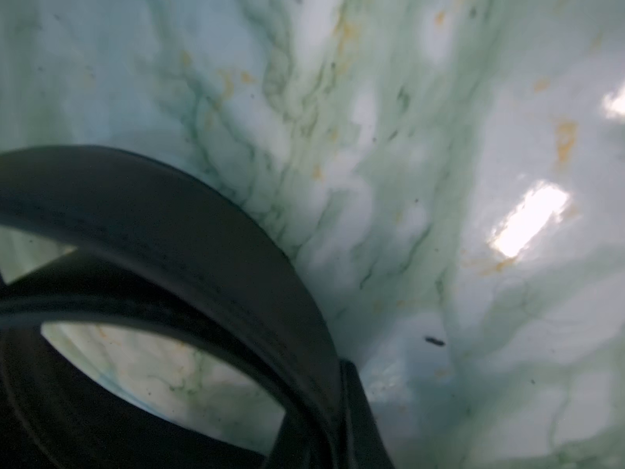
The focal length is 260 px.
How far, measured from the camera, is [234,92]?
6.7cm

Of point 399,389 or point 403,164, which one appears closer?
point 403,164

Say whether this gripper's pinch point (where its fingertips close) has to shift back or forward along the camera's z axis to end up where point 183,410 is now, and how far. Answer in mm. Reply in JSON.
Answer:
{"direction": "forward", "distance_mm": 44}

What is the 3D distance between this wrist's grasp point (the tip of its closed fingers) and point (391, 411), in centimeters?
2.9

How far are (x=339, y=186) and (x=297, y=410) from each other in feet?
0.169

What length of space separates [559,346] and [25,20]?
172 millimetres

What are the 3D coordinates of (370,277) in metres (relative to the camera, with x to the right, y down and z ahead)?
(0.018, 0.012, 0.078)

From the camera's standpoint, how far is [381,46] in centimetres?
5.5

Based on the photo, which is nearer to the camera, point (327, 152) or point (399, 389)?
point (327, 152)

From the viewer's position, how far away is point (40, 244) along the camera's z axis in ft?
0.347

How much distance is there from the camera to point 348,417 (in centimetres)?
6.9

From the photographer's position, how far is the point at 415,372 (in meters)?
0.089

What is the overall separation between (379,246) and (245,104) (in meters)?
0.050

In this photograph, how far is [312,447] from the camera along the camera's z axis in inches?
2.64

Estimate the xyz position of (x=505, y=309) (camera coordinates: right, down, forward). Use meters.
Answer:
(0.054, 0.019, 0.071)

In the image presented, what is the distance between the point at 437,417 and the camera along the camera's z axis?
0.313 feet

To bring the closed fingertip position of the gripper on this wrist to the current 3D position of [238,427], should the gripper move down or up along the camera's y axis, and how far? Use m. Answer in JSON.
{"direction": "down", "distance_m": 0.040}

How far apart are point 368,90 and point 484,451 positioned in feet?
0.408

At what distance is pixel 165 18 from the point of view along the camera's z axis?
6.4cm

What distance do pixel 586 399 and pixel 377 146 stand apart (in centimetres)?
9.6

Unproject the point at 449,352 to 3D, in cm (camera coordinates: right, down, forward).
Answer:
(4.4, 3.5, 8.2)

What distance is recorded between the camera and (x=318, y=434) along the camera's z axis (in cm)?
6.5

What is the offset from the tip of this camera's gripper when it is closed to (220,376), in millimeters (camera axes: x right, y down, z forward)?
(-45, 10, 23)

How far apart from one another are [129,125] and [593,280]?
0.431ft
